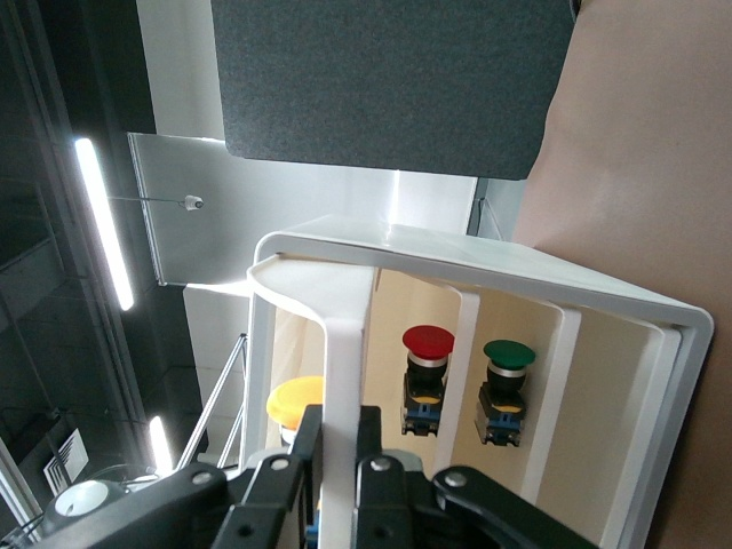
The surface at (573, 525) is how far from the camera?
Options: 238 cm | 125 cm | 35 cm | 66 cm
35 cm
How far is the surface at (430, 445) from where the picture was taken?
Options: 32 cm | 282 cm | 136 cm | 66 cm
32 cm
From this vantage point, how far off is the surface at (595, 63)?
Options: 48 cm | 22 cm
48 cm
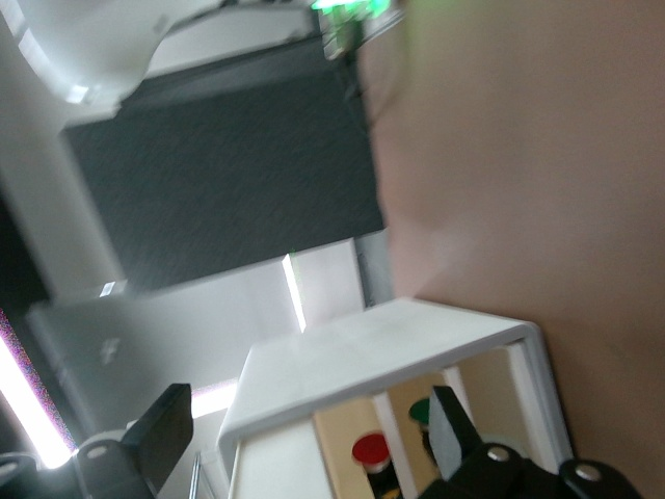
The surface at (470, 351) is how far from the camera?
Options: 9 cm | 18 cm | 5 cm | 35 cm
35 cm
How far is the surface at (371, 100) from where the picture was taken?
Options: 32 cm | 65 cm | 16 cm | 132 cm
65 cm
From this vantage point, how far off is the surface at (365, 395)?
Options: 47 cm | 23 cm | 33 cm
33 cm
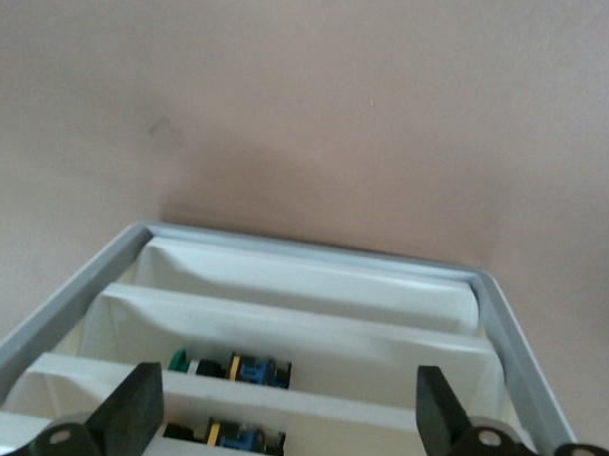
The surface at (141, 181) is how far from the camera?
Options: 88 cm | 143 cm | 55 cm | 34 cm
34 cm
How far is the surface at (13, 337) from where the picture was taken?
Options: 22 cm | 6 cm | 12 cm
22 cm
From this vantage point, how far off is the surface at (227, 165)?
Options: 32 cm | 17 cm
32 cm
